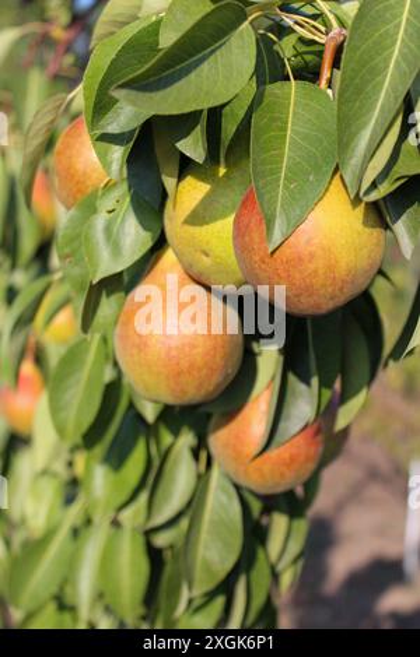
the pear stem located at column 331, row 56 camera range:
69.7 cm
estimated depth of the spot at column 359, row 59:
64.8 cm
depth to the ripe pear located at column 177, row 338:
79.7 cm
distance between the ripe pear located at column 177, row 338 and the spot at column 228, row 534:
19.4 cm
